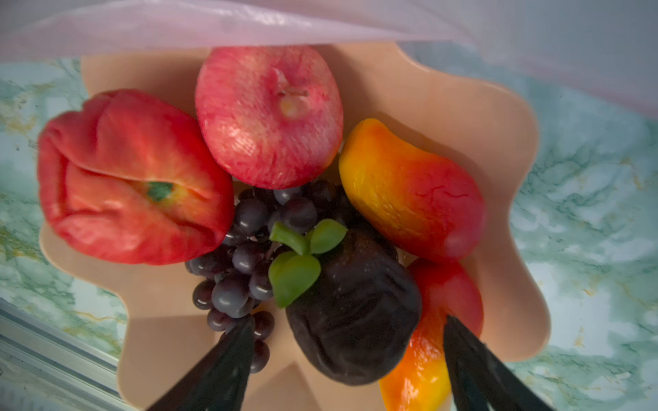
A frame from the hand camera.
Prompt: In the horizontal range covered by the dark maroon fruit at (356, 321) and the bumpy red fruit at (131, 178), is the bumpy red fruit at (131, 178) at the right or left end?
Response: left

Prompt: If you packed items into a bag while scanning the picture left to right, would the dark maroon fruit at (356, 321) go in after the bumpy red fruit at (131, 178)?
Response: yes

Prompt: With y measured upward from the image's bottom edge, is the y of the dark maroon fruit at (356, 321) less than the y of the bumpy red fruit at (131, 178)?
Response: yes

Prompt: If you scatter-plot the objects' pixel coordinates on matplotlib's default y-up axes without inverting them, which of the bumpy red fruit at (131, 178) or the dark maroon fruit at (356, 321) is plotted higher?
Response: the dark maroon fruit

